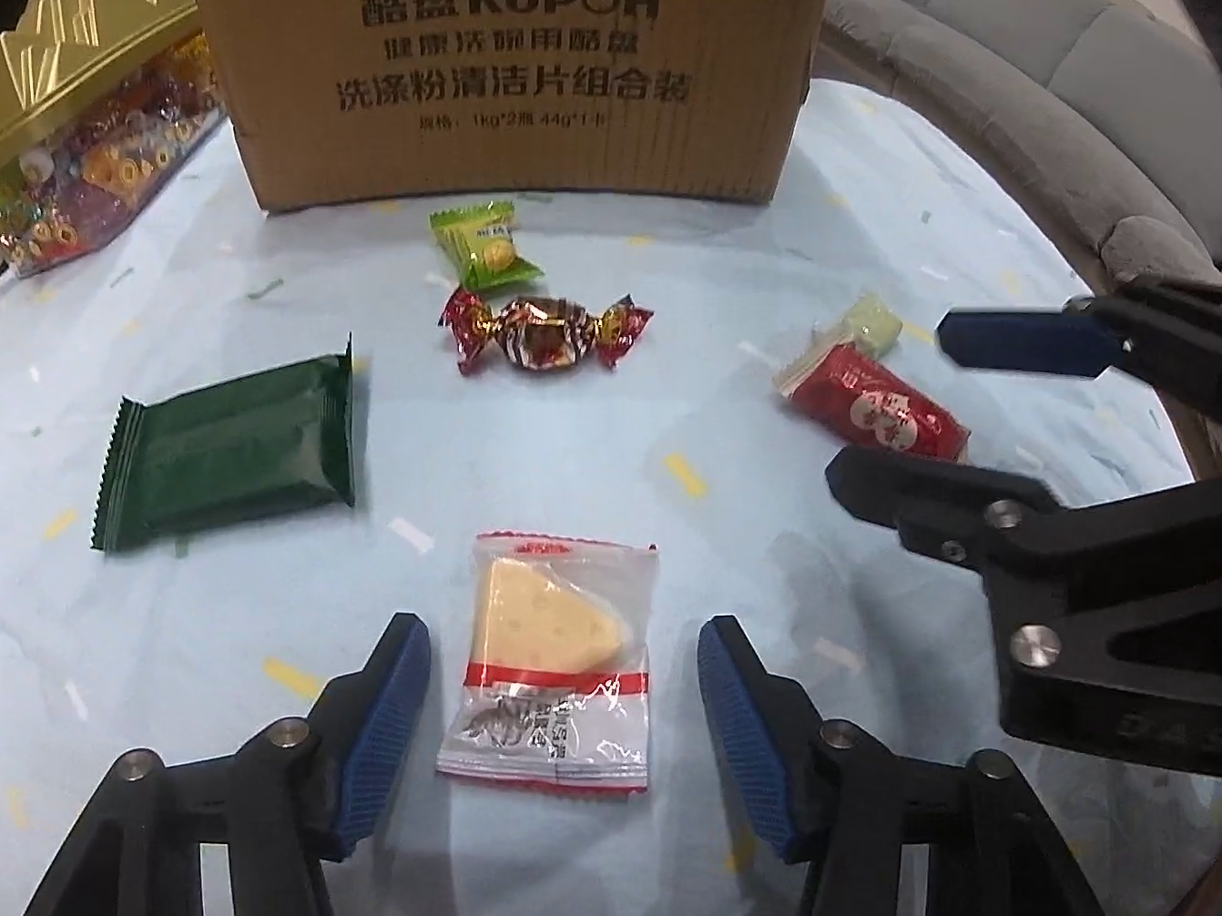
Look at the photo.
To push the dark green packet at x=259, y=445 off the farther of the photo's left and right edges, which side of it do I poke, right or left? Left.
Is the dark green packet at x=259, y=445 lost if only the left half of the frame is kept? No.
